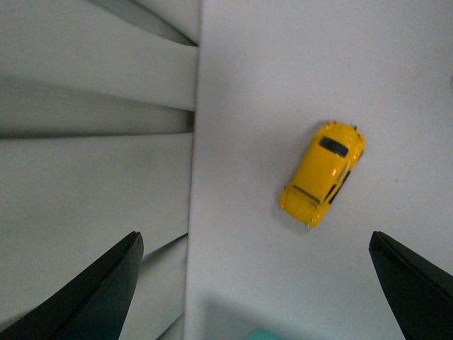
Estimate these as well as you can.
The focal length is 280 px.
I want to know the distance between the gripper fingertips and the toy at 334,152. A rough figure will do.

0.17 m

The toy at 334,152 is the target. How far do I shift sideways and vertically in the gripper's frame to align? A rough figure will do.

right by 0.09 m / down by 0.04 m

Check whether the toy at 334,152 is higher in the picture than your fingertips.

yes

